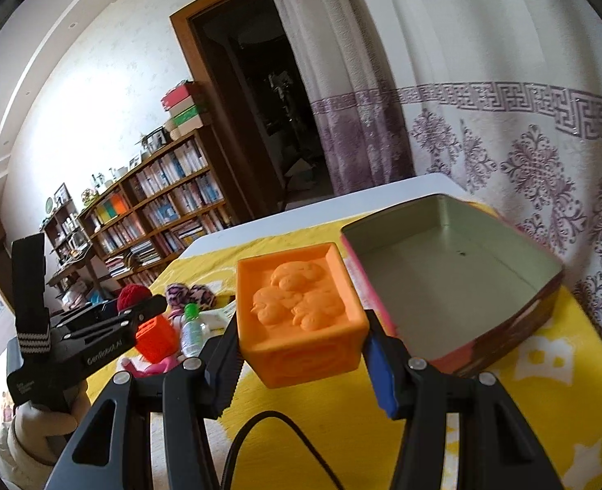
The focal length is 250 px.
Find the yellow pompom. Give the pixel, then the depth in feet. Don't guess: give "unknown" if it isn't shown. unknown
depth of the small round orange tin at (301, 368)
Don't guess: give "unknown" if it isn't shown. unknown
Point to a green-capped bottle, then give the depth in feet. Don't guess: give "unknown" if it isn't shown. (193, 332), 1.0 ft
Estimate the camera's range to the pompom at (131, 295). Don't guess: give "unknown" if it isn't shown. 0.6 ft
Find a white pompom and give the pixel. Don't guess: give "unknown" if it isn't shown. unknown
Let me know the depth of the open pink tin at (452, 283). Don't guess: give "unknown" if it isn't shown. 0.8 ft
